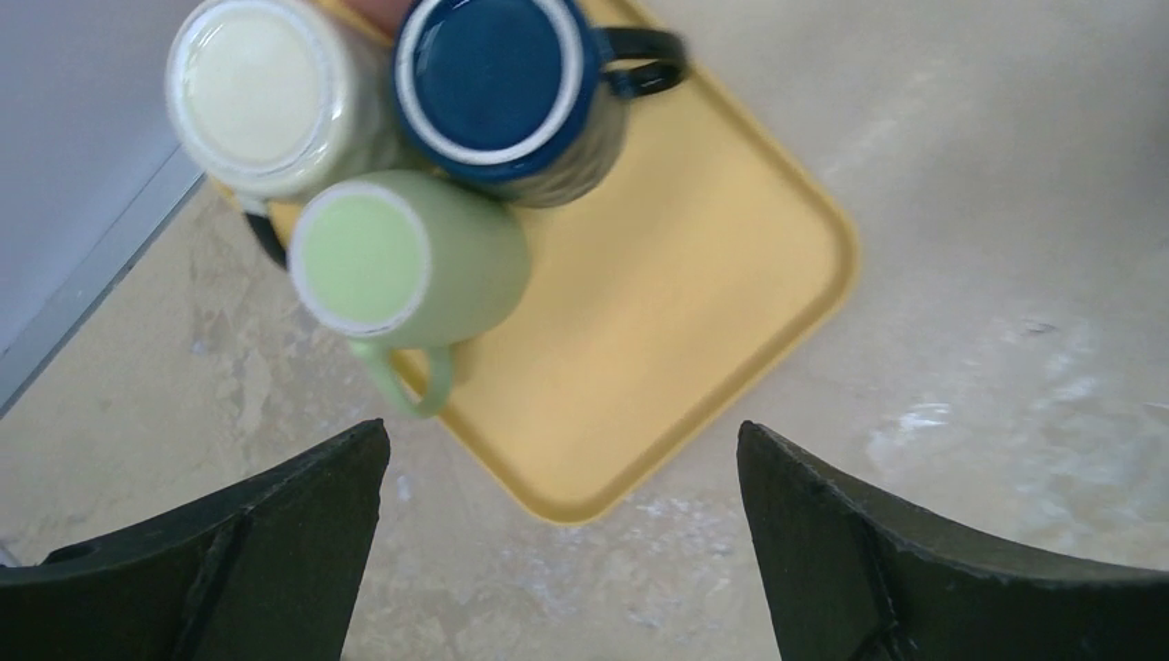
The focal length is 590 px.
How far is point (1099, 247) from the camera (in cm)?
27.5
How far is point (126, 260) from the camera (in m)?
0.357
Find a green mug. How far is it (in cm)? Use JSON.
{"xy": [414, 262], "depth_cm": 21.5}
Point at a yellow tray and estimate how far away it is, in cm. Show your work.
Pixel: (689, 305)
Edge pixels: (472, 452), (788, 156)
Size in the image = √((788 - 472)² + (452 - 156)²) = 433 px
Actual size ≈ 22.4 cm
Distance from the camera = focal length · actual size / size in the image = 590 · 22.4 / 433 = 30.5 cm
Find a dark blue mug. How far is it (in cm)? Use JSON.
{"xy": [503, 76], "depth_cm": 21.8}
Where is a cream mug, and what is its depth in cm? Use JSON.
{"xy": [262, 90], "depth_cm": 23.2}
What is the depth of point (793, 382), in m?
0.303
